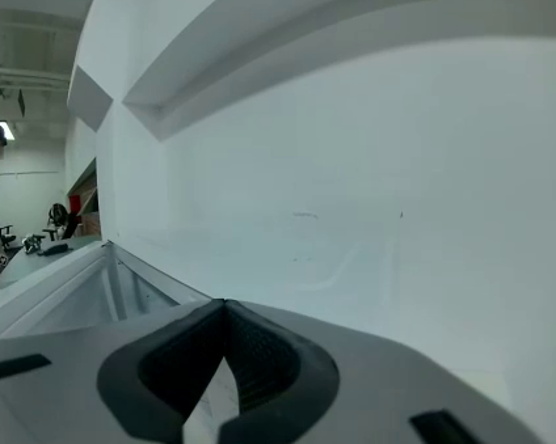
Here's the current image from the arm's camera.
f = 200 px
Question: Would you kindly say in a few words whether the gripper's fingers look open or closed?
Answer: Closed, with the tips together

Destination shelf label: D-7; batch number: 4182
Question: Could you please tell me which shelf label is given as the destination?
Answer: The destination shelf label is D-7.

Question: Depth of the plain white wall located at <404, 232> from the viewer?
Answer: 0.324 m

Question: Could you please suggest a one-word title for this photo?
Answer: Gripper

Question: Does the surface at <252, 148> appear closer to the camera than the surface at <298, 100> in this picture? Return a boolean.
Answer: false

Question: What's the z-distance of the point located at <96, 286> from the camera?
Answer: 0.274 m

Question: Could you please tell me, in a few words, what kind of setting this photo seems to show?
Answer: An indoor room with white walls

